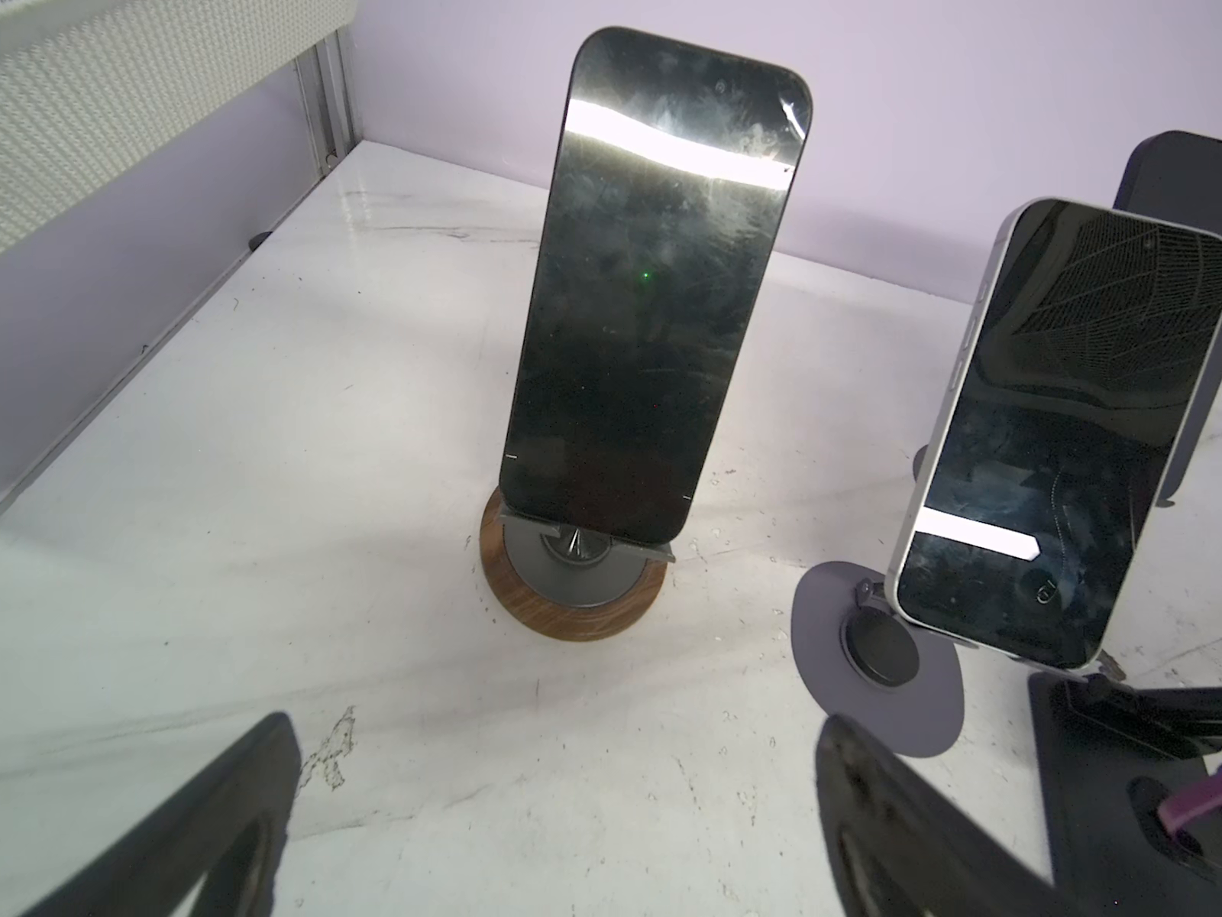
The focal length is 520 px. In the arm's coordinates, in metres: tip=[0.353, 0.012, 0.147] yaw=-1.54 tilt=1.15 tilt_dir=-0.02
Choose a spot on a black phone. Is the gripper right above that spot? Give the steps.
Black phone: at (1173, 173)
Where the gripper would land: (512, 827)
Gap right in the image ≈ 0.262 m
Gap up in the image ≈ 0.204 m
Image right, in the arm's axes = (cos(yaw), sin(yaw)) = (cos(-1.54), sin(-1.54)) = (0.031, -1.000)
Image up, in the arm's axes = (-sin(yaw), cos(yaw)) = (1.000, 0.031)
Move = gap right × image right + gap up × image up = 0.262 × (0.031, -1.000) + 0.204 × (1.000, 0.031) = (0.212, -0.256) m
Target = tip + move = (0.353, 0.012) + (0.212, -0.256) = (0.565, -0.244) m
Distance to move = √(0.212² + (-0.256)²) = 0.332 m
Lined up (within 0.02 m)? 0.332 ≥ 0.02, so no
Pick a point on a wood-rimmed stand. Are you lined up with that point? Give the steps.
Wood-rimmed stand: at (577, 584)
Where the gripper would land: (512, 827)
Gap right in the image ≈ 0.025 m
Gap up in the image ≈ 0.087 m
Image right, in the arm's axes = (cos(yaw), sin(yaw)) = (cos(-1.54), sin(-1.54)) = (0.031, -1.000)
Image up, in the arm's axes = (-sin(yaw), cos(yaw)) = (1.000, 0.031)
Move = gap right × image right + gap up × image up = 0.025 × (0.031, -1.000) + 0.087 × (1.000, 0.031) = (0.088, -0.022) m
Target = tip + move = (0.353, 0.012) + (0.088, -0.022) = (0.441, -0.010) m
Distance to move = √(0.088² + (-0.022)²) = 0.091 m
Lined up (within 0.02 m)? 0.091 ≥ 0.02, so no
